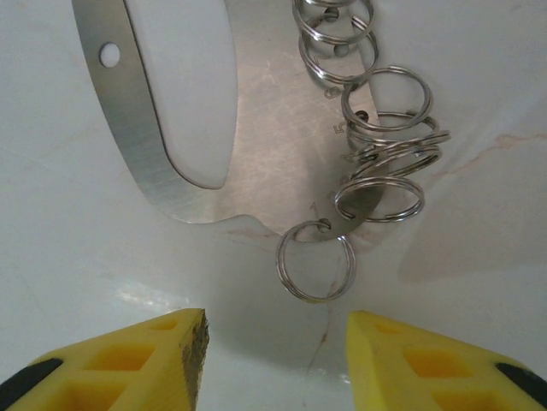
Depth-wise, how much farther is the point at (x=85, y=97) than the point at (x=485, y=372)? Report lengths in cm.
Roughly 5.3 cm.
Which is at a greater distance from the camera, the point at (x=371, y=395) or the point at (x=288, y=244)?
The point at (x=288, y=244).
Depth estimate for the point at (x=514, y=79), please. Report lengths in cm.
Roughly 9.1 cm.
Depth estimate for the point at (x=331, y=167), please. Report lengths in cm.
Roughly 10.1 cm.
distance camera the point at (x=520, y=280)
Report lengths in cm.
Roughly 9.4 cm.
